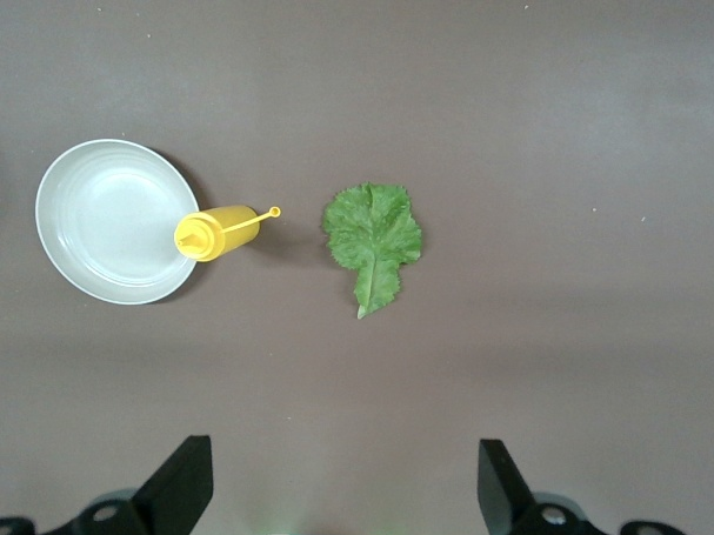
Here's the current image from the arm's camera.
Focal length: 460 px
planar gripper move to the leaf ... 1 cm right, then 8 cm up.
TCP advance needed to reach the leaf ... 40 cm.
